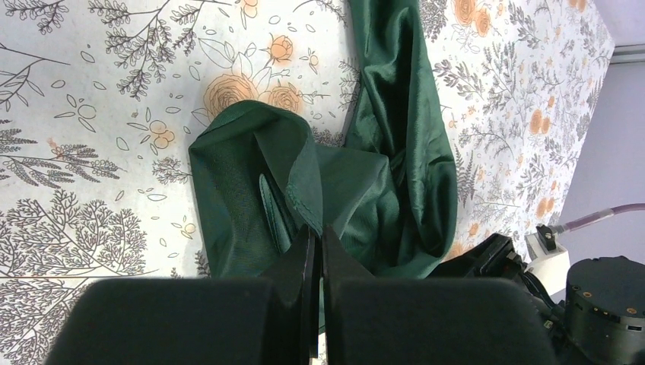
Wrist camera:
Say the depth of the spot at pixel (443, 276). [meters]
0.344 meters
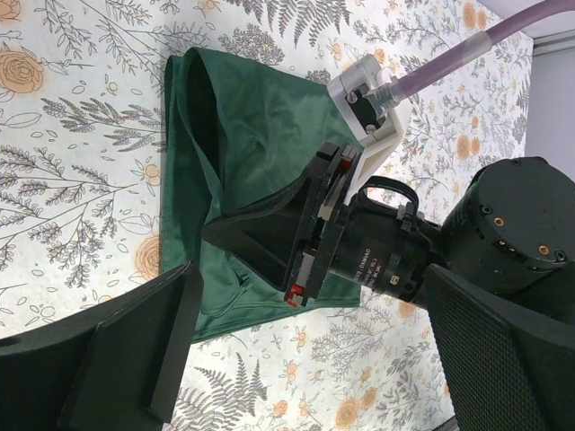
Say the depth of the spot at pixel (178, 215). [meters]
0.332 meters
